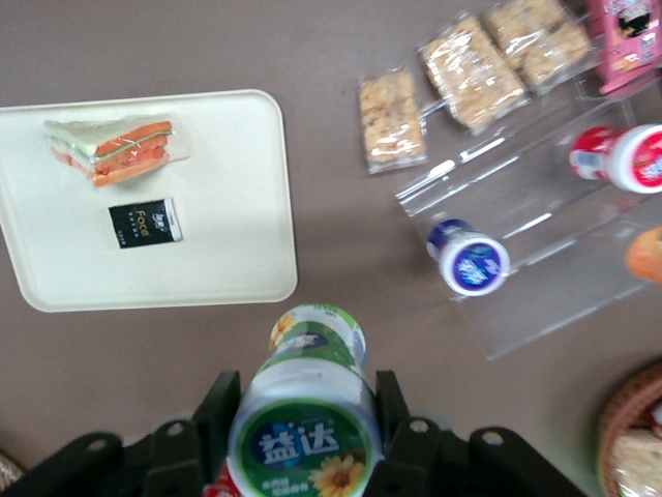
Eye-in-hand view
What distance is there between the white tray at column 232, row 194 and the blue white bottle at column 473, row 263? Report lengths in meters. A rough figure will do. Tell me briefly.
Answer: That's roughly 0.31 metres.
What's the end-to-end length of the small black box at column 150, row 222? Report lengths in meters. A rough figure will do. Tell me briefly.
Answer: That's around 0.08 metres.
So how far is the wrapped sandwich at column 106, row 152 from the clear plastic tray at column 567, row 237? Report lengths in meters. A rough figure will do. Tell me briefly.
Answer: That's roughly 0.55 metres.
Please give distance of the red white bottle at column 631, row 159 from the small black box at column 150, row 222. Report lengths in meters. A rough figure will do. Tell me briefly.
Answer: approx 0.50 metres
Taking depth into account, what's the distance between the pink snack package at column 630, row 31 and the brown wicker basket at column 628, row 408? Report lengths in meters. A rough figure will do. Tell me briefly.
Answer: It comes to 0.45 metres.
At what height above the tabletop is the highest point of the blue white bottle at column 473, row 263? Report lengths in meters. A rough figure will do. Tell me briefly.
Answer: Its top is 0.17 metres up.
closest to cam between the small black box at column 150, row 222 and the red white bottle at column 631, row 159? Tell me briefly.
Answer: The red white bottle is nearer the lens.
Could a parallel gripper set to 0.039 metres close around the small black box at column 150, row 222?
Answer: no
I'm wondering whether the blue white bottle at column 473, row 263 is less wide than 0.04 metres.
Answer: no
